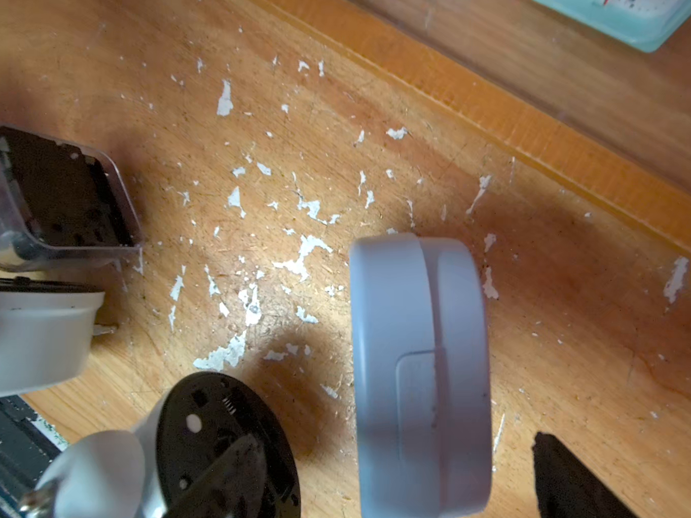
Relative to where the gripper currently aims, the teal cube clock lies 3.6 in to the right and 4.5 in up.
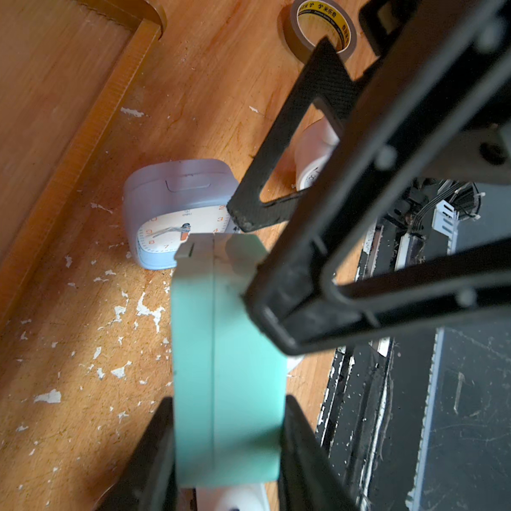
Relative to where the gripper currently aims, the lilac cube clock at (176,194) lies 1.2 in to the left and 1.3 in up.
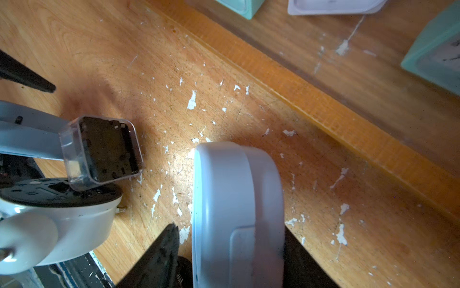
Relative to where the gripper currently aims, the teal cube clock at (246,12) lies 0.6 in to the right and 4.6 in up.
